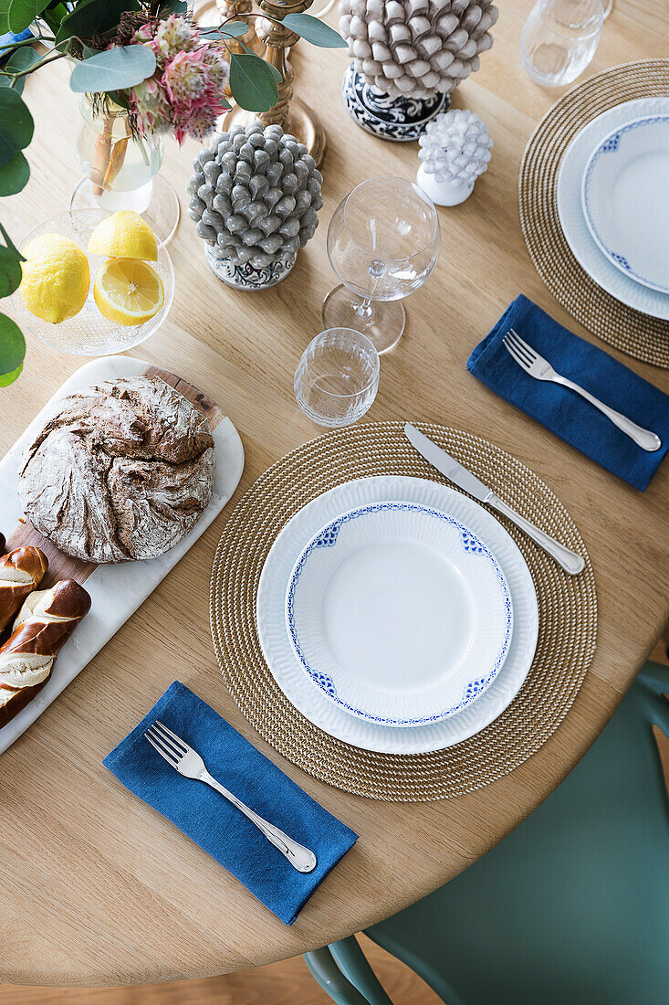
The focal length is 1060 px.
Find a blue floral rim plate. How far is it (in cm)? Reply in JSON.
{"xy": [398, 613], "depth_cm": 102.7}
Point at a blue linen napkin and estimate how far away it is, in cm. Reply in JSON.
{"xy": [224, 815], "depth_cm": 97.9}
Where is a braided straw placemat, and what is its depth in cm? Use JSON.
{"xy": [548, 579], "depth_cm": 104.5}
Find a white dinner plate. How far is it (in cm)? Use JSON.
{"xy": [332, 711], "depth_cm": 99.5}
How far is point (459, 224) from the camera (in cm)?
112.5
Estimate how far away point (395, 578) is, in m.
1.033
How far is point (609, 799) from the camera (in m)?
1.260
